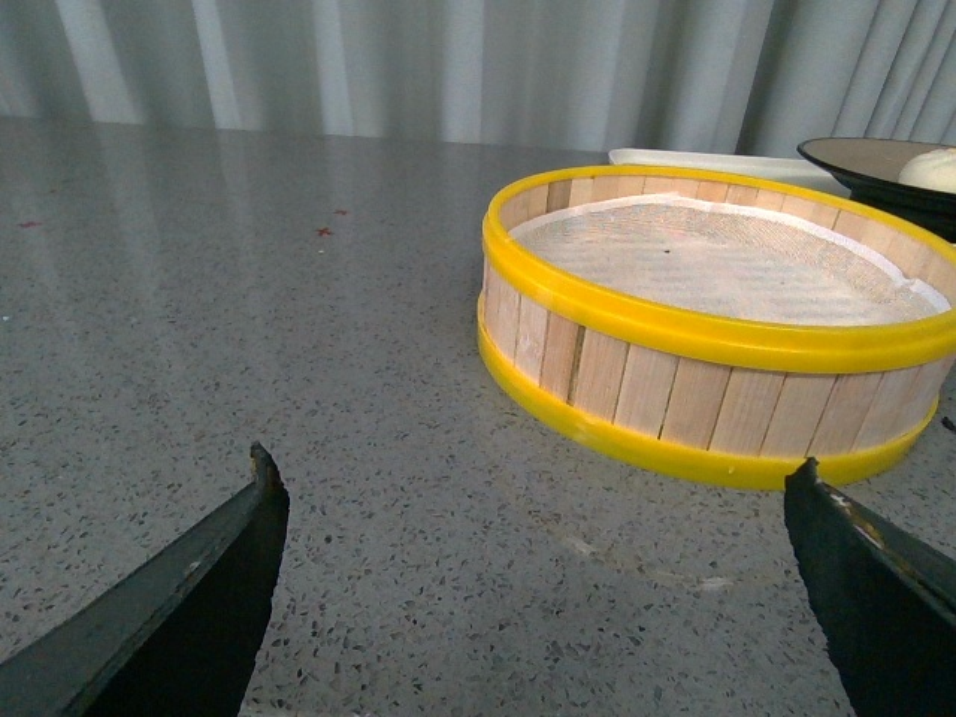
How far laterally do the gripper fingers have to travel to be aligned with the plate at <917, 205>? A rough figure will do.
right: 27 cm
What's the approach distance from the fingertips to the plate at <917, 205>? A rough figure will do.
approx. 29 cm
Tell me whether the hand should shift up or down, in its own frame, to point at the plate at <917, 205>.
down
